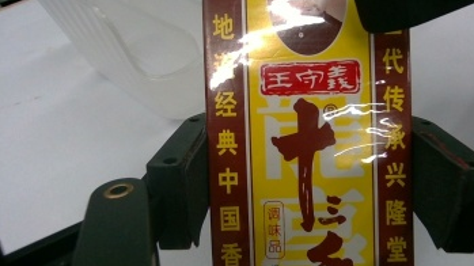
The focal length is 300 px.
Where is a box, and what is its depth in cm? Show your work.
Position in the image: (307, 87)
Edges: (207, 118), (408, 115)
Span in the image = √((408 − 207)² + (118 − 115)²) = 201 px
True span ≈ 5.6 cm
Distance from the camera = focal length × true span ÷ span in the image = 300 × 5.6 ÷ 201 = 8.4 cm
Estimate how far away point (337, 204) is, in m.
0.08
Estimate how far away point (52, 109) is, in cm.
23.1
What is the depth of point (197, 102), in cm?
20.4
